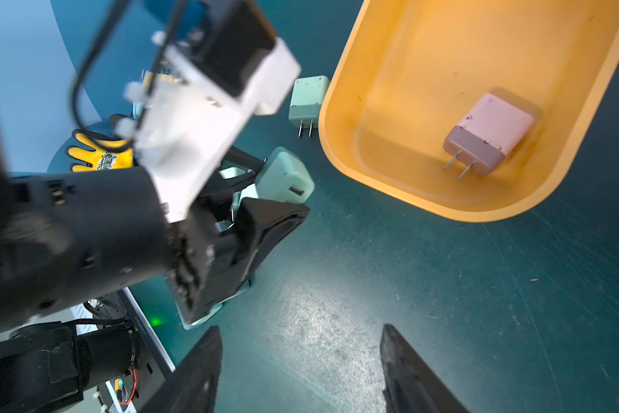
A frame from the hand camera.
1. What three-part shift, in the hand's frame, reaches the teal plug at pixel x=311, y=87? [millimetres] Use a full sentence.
For the jaws to reach the teal plug at pixel x=311, y=87, they need to travel 12 mm to the right, 68 mm up and 237 mm forward.
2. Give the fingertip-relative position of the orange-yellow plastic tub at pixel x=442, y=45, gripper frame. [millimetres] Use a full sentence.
Expressed in the hand's own frame, the displacement to the orange-yellow plastic tub at pixel x=442, y=45 is 136 mm to the right, 104 mm up and 220 mm forward.
